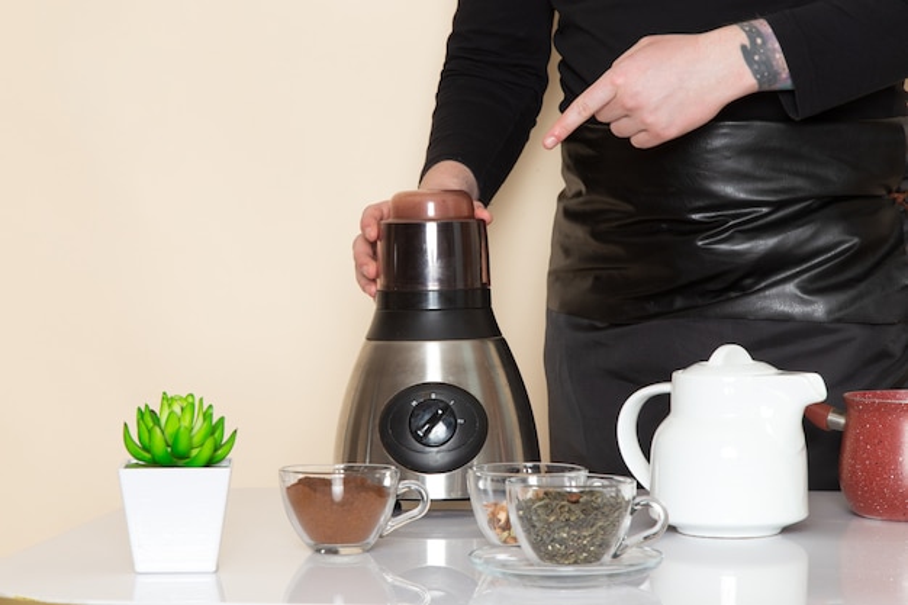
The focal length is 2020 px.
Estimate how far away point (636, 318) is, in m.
2.158
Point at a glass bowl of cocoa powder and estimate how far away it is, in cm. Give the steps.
Pixel: (345, 504)
Opposite edges: (283, 502), (428, 505)
Span in pixels = √((428 - 283)² + (505 - 502)²) = 145 px
Physical span ≈ 11.1 cm
Distance = focal length × physical span / span in pixels = 2020 × 11.1 / 145 = 154.6 cm
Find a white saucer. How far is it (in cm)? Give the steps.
Pixel: (564, 573)
Opposite edges: (473, 563), (654, 568)
Span in pixels = √((654 - 473)² + (568 - 563)²) = 181 px
Physical span ≈ 12.9 cm
Distance = focal length × physical span / span in pixels = 2020 × 12.9 / 181 = 144.0 cm
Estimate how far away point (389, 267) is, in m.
1.792
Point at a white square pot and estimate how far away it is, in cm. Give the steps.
Pixel: (174, 515)
Opposite edges: (173, 572), (177, 467)
Span in pixels = √((177 - 173)² + (572 - 467)²) = 105 px
Physical span ≈ 7.8 cm
Distance = focal length × physical span / span in pixels = 2020 × 7.8 / 105 = 150.1 cm
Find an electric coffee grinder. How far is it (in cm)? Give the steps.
Pixel: (434, 356)
Opposite edges: (428, 193), (440, 498)
Span in pixels = √((440 - 428)² + (498 - 193)²) = 305 px
Physical span ≈ 26.6 cm
Distance = focal length × physical span / span in pixels = 2020 × 26.6 / 305 = 176.2 cm
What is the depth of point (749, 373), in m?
1.596
